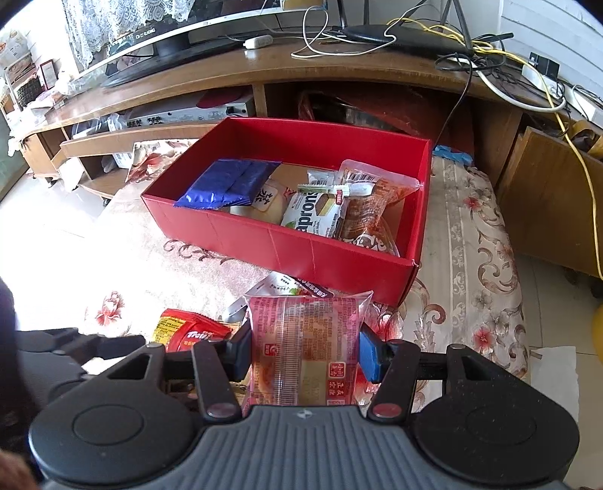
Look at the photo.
1. Estimate the depth separation of point (x=288, y=147) relative to point (x=290, y=330). [metres] Tell me briefly.
Roughly 0.24 m farther from the camera.
2. Do you think point (x=222, y=141) or point (x=284, y=229) is closer to the camera? Answer in a sentence.
The nearer one is point (x=284, y=229).
3. What is the distance between the camera and point (x=383, y=173)? [metres] Tell me briefly.
Maybe 0.29 m.
4. In terms of depth, which comes first from the camera: point (x=394, y=375) or point (x=487, y=339)? Answer in a sentence.
Point (x=394, y=375) is in front.
5. Find the real distance, not the image one, between point (x=288, y=147) and point (x=290, y=330). [metres] Tell me briefly.
0.30 m
